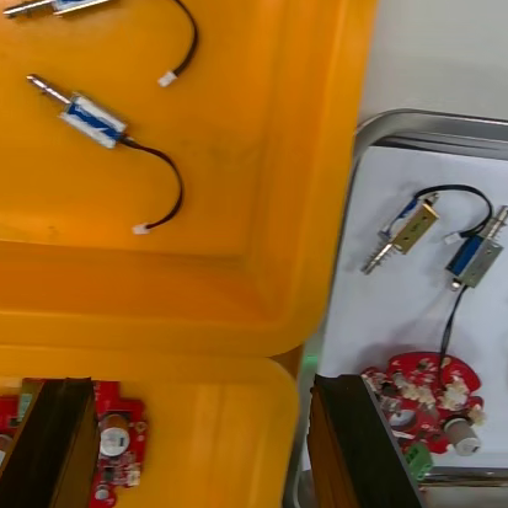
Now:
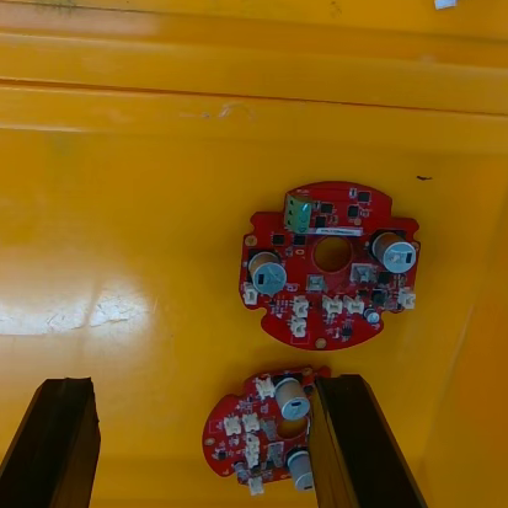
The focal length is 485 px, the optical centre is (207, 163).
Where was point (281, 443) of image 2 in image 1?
out of view
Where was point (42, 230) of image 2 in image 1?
out of view
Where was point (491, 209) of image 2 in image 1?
[210, 390]
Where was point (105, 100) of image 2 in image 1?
out of view
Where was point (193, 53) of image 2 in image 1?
out of view
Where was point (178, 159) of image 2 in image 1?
out of view
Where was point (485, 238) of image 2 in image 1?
[209, 414]
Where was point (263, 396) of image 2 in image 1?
out of view
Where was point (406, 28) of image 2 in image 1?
[114, 247]
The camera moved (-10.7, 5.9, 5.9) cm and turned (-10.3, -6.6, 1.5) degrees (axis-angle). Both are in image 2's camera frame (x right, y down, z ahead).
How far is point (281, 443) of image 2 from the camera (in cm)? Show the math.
In image 1: out of view, so can't triangulate
Estimated depth ~ 28.7 cm
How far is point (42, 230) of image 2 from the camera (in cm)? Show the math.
In image 1: out of view, so can't triangulate
Estimated depth ~ 24.2 cm
